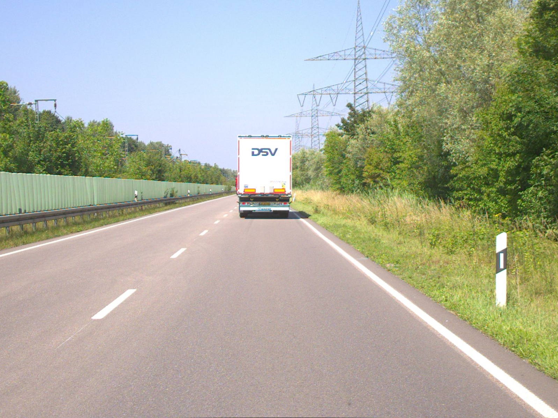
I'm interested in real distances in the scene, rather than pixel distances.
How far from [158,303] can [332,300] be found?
2.36 metres

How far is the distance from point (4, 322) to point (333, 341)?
398 centimetres

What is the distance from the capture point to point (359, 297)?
659 inches

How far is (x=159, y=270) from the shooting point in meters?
21.5

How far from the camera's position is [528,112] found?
31541mm

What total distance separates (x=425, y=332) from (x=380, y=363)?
225 cm

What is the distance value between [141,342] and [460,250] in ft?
50.0

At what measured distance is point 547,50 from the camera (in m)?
27.8

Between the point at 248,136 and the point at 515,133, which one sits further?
the point at 248,136

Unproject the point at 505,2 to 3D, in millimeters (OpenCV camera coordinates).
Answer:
(8238, -7460, 43425)

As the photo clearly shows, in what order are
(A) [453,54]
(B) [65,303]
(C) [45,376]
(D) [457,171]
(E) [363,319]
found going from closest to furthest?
(C) [45,376] → (E) [363,319] → (B) [65,303] → (A) [453,54] → (D) [457,171]

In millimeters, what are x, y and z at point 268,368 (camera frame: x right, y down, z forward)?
(-86, 1344, 10120)

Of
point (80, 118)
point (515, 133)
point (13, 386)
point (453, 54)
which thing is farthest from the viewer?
point (80, 118)

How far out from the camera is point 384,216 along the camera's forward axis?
47.2 m

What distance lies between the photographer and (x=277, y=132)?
55501 mm

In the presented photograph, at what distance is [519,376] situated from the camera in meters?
9.90

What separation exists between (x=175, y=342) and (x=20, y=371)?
211cm

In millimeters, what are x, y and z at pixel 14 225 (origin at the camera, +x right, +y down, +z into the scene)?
(-7050, 431, 31800)

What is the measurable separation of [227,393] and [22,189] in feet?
88.3

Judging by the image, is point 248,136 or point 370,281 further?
point 248,136

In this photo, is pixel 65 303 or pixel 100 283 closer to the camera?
pixel 65 303

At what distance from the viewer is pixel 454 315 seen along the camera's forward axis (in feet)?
47.2

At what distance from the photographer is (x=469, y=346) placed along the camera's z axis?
1161cm
